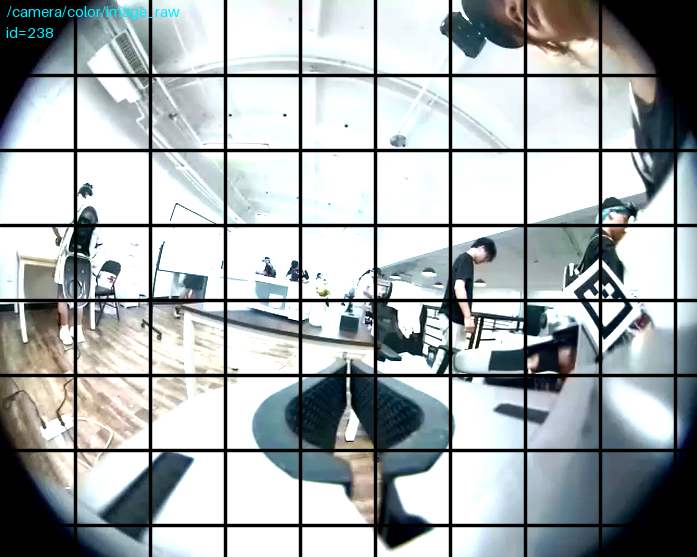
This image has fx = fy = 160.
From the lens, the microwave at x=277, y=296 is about 1.14 meters away.
